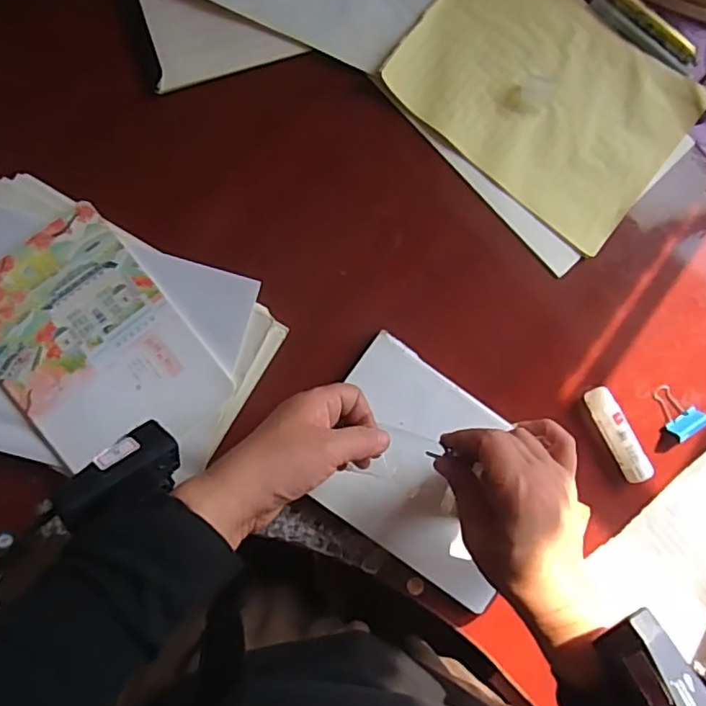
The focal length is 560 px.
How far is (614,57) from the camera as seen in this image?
503mm

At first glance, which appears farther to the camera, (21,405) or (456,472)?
(21,405)

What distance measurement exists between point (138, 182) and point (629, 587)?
55.1 cm

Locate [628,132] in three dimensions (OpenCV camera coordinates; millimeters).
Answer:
(257, -206, 505)

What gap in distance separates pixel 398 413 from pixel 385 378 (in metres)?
0.032

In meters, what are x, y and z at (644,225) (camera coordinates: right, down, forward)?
(0.272, -0.120, 0.509)

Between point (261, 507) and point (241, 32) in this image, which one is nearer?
point (261, 507)

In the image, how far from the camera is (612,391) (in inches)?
19.88

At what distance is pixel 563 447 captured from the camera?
1.273 feet

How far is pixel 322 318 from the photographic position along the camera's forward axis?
19.67 inches

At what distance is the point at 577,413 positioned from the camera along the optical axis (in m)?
0.501

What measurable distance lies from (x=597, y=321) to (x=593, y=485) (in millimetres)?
148

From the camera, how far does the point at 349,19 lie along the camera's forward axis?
1.597 ft

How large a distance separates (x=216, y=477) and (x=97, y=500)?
64 mm

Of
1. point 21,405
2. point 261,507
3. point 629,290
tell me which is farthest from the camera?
point 629,290

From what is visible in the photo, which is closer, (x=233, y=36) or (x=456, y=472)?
(x=456, y=472)

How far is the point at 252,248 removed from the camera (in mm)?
494

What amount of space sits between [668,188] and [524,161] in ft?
0.464

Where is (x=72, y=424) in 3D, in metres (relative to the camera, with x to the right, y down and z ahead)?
(-0.221, 0.056, 0.457)

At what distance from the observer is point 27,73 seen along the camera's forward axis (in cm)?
48.5

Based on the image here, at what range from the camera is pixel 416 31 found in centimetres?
48.5

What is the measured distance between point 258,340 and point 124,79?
0.256m

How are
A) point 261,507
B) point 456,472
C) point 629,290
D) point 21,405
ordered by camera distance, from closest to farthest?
point 261,507, point 456,472, point 21,405, point 629,290
